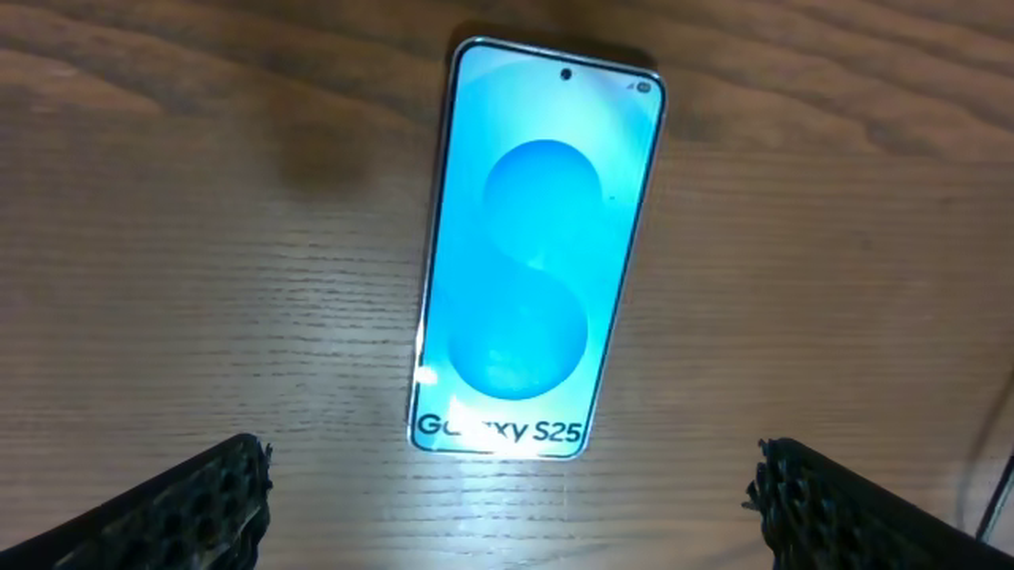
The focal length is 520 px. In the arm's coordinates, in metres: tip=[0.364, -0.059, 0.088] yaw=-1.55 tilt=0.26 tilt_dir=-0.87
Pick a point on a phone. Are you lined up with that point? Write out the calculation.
Phone: at (555, 113)
Where the gripper would land: (458, 310)
Offset right in the picture: about 0.032 m
Offset up in the picture: about 0.064 m
Picture right, in the arm's axes = (cos(yaw), sin(yaw)) = (cos(-1.55), sin(-1.55)) = (0.021, -1.000)
Picture up, in the arm's axes = (-sin(yaw), cos(yaw)) = (1.000, 0.021)
Move = offset right * picture right + offset up * picture up = 0.032 * (0.021, -1.000) + 0.064 * (1.000, 0.021) = (0.065, -0.031) m
Goal = tip + move = (0.364, -0.059) + (0.065, -0.031) = (0.429, -0.090) m
Length of the move = sqrt(0.065^2 + (-0.031)^2) = 0.072 m
Lined up (within 0.02 m)? 0.072 >= 0.02, so no
